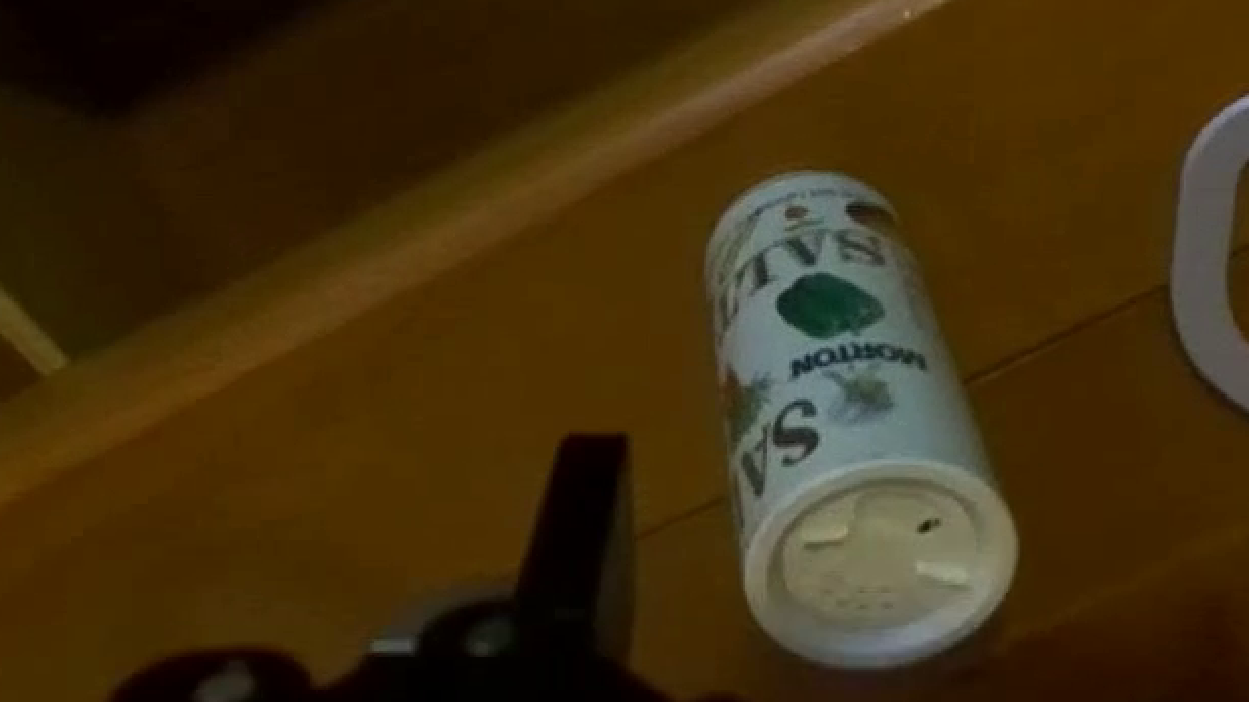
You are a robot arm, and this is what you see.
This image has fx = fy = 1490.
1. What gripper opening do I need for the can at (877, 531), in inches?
1.4 inches
